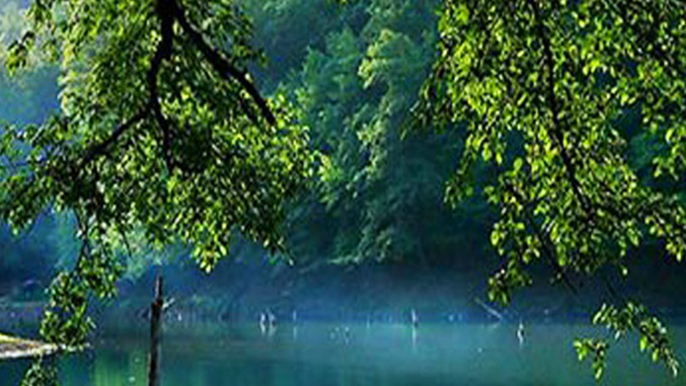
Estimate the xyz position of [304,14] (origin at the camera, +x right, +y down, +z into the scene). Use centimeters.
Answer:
(-246, -1122, 7773)

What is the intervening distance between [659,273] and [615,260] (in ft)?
152

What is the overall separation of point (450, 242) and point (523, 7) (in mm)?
55181

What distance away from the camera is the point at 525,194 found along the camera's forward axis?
8.17 metres

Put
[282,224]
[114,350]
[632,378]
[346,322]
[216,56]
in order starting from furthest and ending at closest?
1. [346,322]
2. [114,350]
3. [632,378]
4. [282,224]
5. [216,56]

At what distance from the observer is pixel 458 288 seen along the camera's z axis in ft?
201

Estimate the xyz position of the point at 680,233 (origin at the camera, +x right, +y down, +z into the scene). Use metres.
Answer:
(2.03, 0.25, 7.79)

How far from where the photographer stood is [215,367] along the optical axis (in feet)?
134

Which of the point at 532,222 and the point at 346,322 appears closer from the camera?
the point at 532,222

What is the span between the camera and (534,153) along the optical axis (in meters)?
8.02

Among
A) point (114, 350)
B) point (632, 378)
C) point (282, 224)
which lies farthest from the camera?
point (114, 350)

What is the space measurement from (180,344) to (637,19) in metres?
47.2

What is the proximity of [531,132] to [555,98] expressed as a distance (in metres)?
0.51

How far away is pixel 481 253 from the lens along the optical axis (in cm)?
6167

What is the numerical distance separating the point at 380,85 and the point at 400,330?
16122mm

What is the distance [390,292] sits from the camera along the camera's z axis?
2571 inches

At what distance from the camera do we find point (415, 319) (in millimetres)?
58452

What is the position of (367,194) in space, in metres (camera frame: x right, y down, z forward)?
(1.21, 0.10, 63.80)

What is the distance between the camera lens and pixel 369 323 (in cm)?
6183

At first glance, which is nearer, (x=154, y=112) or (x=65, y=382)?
(x=154, y=112)

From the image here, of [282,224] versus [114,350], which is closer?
[282,224]

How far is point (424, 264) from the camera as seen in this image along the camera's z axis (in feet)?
208

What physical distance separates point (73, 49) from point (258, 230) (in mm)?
2237
